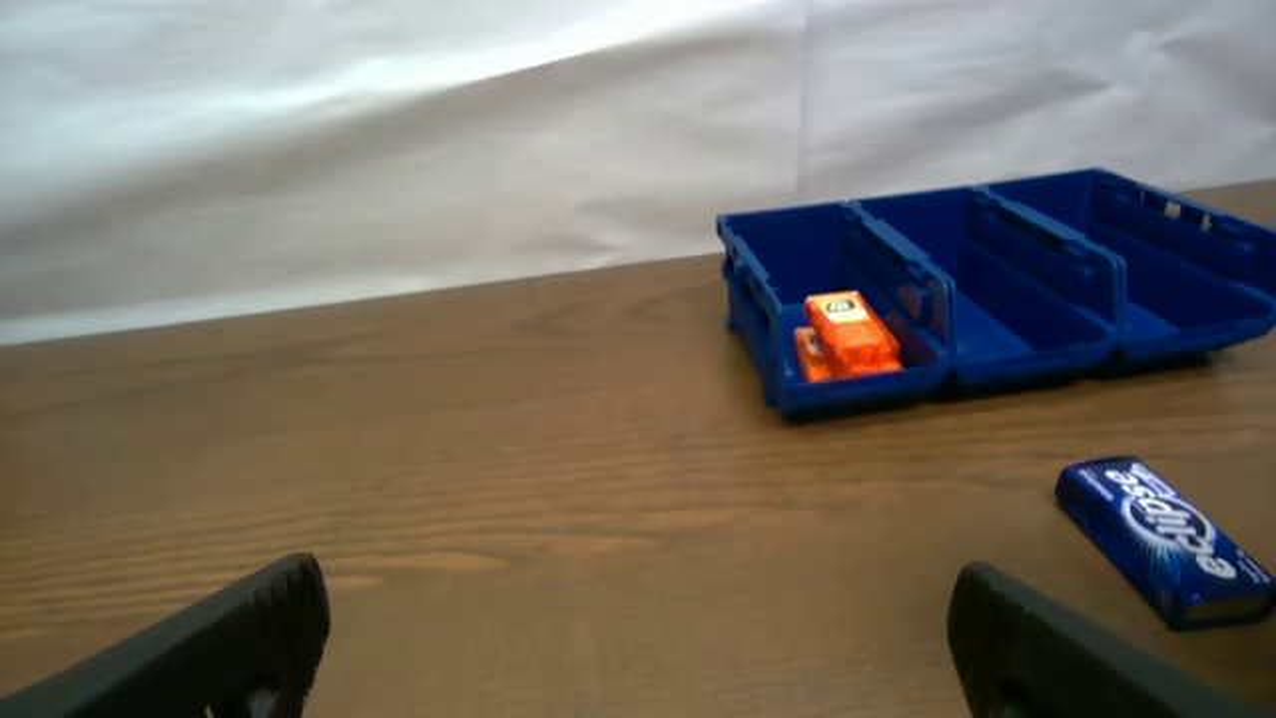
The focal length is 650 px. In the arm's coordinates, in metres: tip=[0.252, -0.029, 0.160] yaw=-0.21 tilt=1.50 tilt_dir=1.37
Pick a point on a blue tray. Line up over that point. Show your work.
Blue tray: at (766, 318)
Spot straight below the gripper: below the picture
Gap right in the picture: about 0.058 m
Gap up in the picture: about 0.284 m
Picture right, in the arm's axes = (cos(yaw), sin(yaw)) = (cos(-0.21), sin(-0.21)) = (0.978, -0.208)
Picture up, in the arm's axes = (-sin(yaw), cos(yaw)) = (0.208, 0.978)
Move = gap right * picture right + gap up * picture up = 0.058 * (0.978, -0.208) + 0.284 * (0.208, 0.978) = (0.116, 0.266) m
New position = tip + move = (0.252, -0.029) + (0.116, 0.266) = (0.368, 0.237) m
Length of the move = sqrt(0.116^2 + 0.266^2) = 0.290 m
Lined up to begin with (within 0.02 m)? 0.290 >= 0.02, so no
